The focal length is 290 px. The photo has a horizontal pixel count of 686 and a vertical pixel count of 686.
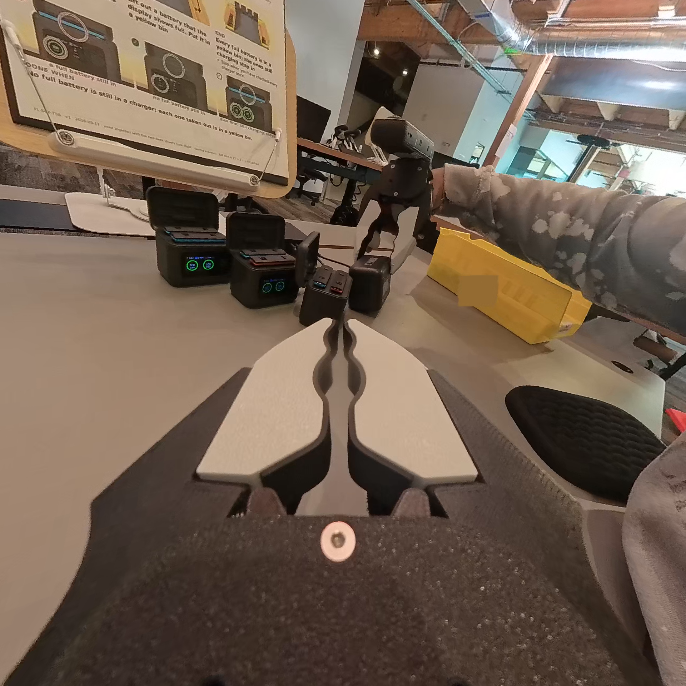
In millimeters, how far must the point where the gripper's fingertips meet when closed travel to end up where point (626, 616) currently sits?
250

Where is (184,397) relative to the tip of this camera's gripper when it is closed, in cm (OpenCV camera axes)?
(-11.5, 4.9, 6.8)

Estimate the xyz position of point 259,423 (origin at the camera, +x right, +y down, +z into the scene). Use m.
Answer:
(-0.022, 0.021, 0.075)

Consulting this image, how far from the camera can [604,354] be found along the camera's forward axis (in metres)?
0.56

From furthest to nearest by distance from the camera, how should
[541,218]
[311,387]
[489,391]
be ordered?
[541,218], [489,391], [311,387]

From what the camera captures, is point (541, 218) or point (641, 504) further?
point (541, 218)

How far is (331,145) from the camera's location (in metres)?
2.08

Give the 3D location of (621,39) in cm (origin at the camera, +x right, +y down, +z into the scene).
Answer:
(311.0, -339.3, 321.4)

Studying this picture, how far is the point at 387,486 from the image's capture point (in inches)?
2.70

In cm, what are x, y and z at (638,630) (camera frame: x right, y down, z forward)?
(17.6, 17.1, 17.1)

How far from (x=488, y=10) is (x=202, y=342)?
17.357 ft

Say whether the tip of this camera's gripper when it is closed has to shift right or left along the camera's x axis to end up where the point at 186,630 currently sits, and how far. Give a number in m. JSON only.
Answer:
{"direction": "left", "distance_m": 0.020}

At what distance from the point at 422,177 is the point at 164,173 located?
32.3 centimetres

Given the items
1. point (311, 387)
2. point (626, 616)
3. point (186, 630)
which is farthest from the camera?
point (626, 616)

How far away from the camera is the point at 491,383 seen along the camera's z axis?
352mm

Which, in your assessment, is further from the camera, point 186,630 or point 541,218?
point 541,218

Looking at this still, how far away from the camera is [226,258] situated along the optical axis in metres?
0.35

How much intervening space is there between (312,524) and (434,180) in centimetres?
48.7

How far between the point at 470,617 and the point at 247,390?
6.9cm

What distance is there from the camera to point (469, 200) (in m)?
0.42

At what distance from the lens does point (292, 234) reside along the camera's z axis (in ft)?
1.71

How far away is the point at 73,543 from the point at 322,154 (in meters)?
2.38

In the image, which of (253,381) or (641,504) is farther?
(641,504)

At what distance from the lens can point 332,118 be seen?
4.67m

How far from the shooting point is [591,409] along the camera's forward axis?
0.33m

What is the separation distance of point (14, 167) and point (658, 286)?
3756 millimetres

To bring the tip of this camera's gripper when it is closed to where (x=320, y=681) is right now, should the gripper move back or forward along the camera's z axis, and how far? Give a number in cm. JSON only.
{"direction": "back", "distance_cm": 10.8}
